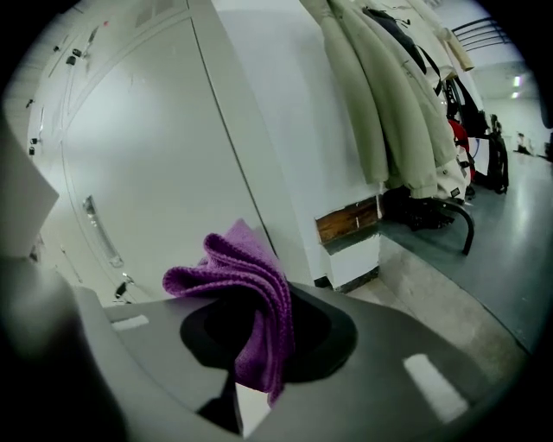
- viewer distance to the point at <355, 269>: 573 millimetres
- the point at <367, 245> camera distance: 543 millimetres
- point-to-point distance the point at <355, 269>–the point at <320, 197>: 407 millimetres
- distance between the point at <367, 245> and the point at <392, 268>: 176 millimetres
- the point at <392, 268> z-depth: 481 millimetres
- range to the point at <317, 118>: 464 millimetres
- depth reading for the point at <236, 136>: 93 millimetres
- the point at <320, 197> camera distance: 557 millimetres
